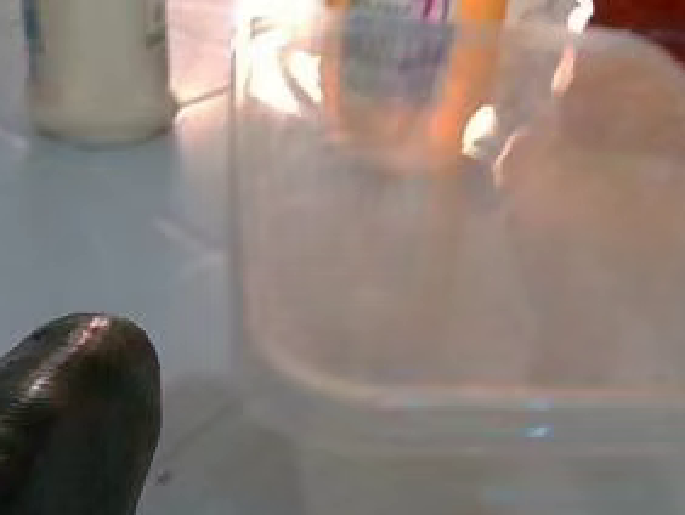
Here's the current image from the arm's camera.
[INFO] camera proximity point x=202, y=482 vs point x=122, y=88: point x=202, y=482
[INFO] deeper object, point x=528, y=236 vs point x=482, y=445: point x=528, y=236
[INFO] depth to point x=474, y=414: 12.4 cm
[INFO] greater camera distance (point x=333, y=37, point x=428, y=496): point x=333, y=37
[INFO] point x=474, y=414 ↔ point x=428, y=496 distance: 3.0 cm
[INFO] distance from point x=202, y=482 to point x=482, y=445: 6.8 cm
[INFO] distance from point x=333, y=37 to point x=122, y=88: 6.6 cm
